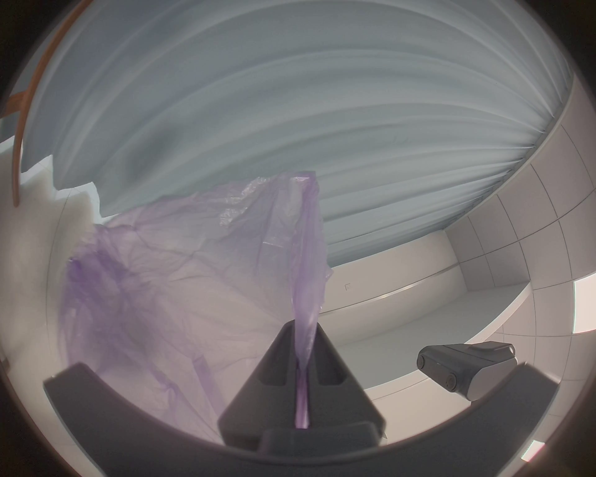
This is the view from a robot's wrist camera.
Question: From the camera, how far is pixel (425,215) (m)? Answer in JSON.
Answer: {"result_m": 1.129}

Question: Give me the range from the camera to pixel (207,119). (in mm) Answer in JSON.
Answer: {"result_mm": 252}

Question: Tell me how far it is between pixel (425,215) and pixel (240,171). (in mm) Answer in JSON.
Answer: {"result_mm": 1415}

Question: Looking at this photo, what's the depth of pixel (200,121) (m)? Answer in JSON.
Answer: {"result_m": 0.253}

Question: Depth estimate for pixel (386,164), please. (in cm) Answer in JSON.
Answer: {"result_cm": 50.4}

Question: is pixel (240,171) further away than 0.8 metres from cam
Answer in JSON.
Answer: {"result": false}

